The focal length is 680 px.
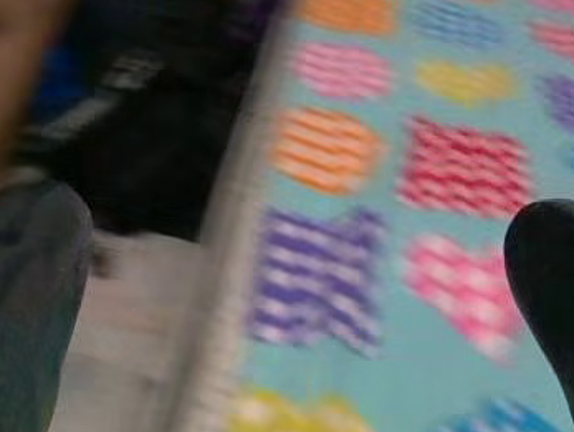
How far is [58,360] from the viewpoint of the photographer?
0.288 ft

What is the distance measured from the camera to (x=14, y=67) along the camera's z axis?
83.2 centimetres

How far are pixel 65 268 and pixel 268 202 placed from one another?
0.532m

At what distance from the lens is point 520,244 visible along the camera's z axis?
103 millimetres

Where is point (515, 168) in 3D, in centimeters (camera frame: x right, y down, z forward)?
(23.7, -5.1, 70.8)

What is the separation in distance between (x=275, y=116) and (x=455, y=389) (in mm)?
359

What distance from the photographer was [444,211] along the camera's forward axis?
64.1 centimetres

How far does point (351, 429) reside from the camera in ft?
1.481

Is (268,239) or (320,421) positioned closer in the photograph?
(320,421)

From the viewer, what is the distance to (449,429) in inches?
18.15

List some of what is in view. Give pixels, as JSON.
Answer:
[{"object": "dark bag", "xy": [143, 98]}]

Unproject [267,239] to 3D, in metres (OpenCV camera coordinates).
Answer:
(-0.018, 0.019, 0.580)

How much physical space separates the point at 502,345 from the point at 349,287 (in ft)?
0.403

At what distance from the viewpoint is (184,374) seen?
510 mm

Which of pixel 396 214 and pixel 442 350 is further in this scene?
pixel 396 214

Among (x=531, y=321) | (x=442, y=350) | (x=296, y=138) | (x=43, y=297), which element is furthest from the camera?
(x=296, y=138)

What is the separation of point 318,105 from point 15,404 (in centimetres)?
70.0

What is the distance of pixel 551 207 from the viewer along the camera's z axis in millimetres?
98
